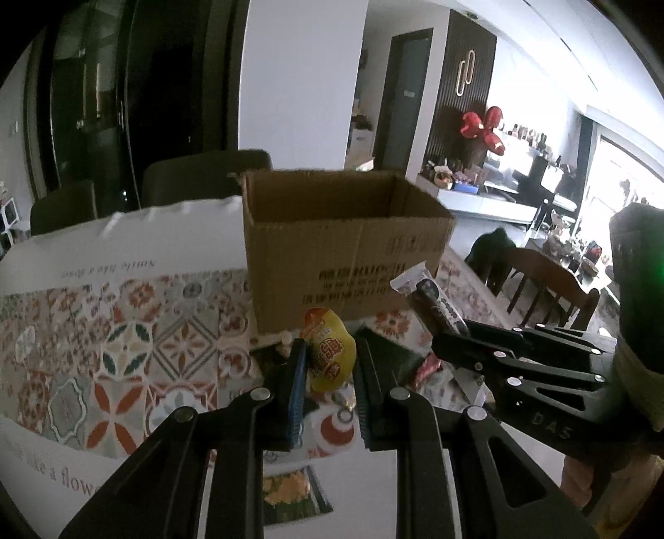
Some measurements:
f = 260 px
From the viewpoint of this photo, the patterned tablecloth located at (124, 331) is 10.3 inches away.
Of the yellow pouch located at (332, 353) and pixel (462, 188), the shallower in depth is the yellow pouch located at (332, 353).
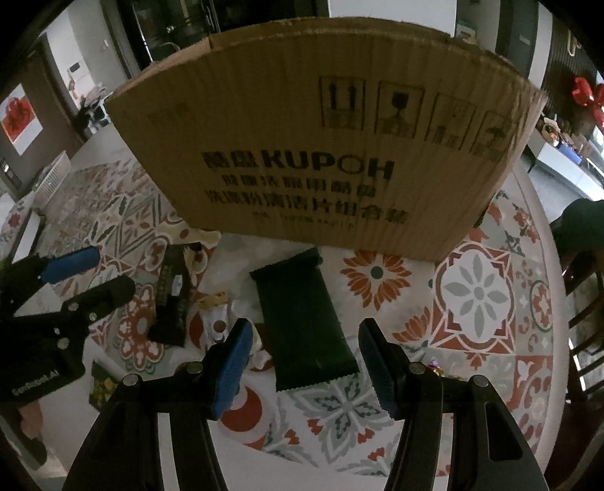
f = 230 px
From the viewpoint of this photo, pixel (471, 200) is 3.8 inches away.
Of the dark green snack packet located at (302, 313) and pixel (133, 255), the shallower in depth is the dark green snack packet located at (302, 313).
